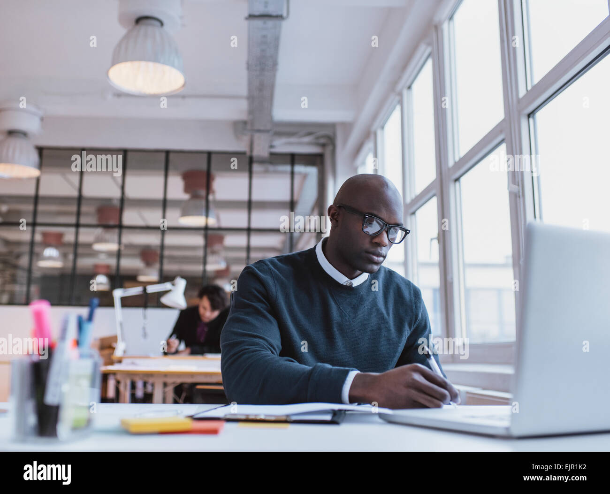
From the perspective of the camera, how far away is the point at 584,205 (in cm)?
226

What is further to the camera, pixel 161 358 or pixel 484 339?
pixel 161 358

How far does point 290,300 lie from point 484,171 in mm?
2241

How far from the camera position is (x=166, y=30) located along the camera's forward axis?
3.68m

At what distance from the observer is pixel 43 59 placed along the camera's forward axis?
5.62 metres

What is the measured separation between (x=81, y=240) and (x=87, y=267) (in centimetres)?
37

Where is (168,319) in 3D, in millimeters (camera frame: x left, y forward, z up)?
(1745, 7141, -922)

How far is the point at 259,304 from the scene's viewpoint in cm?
142

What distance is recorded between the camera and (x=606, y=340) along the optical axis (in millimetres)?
741

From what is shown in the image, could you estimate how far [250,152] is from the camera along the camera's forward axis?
23.7 feet

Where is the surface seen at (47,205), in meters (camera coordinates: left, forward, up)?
(3.43, 7.44, 0.55)

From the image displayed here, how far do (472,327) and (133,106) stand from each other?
4363mm

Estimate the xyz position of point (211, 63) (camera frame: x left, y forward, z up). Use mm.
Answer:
(950, 5680, 1866)

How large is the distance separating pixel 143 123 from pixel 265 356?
6.91 m

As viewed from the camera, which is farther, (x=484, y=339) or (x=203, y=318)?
(x=203, y=318)

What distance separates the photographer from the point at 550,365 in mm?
690

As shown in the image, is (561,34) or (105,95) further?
(105,95)

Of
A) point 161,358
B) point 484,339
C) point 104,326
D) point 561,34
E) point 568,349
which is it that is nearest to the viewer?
point 568,349

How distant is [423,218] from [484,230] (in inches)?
53.2

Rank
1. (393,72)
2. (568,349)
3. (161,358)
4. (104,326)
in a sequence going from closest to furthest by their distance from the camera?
(568,349) → (161,358) → (393,72) → (104,326)

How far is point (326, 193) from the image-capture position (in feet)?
23.9

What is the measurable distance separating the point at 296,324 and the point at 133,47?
2.47 m

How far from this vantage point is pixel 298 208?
765 centimetres
